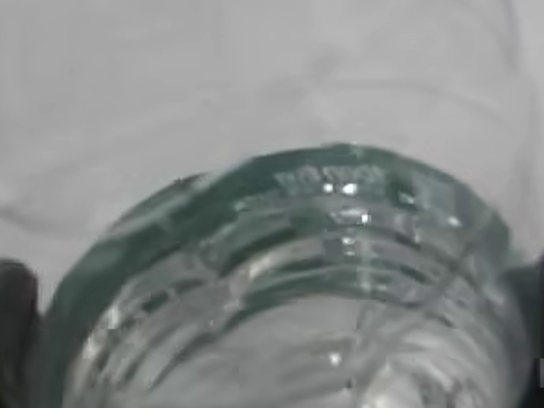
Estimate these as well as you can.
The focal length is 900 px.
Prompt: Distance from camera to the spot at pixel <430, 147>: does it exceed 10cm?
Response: yes

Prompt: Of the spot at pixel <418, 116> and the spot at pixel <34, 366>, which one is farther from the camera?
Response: the spot at pixel <418, 116>

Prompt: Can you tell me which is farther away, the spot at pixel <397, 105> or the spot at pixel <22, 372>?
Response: the spot at pixel <397, 105>

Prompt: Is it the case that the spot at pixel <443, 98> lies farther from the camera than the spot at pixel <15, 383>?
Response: yes

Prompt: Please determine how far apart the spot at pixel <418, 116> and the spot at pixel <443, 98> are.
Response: 1.1cm

